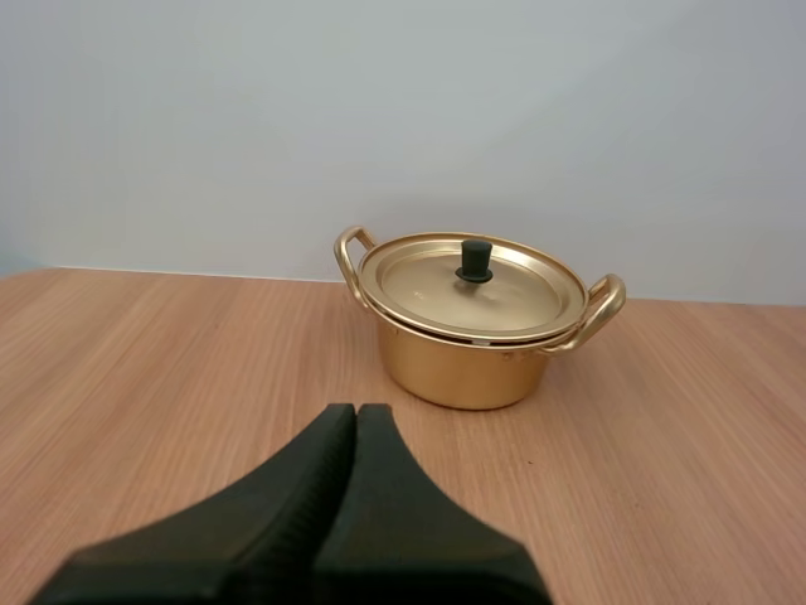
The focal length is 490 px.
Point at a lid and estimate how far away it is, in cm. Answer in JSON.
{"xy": [466, 286], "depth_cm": 34.5}
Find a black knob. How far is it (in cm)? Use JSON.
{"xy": [476, 251], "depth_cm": 34.4}
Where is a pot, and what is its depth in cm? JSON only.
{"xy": [474, 311], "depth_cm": 32.0}
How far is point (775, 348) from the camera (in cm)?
44.8
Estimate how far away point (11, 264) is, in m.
0.478
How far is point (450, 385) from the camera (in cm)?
32.9
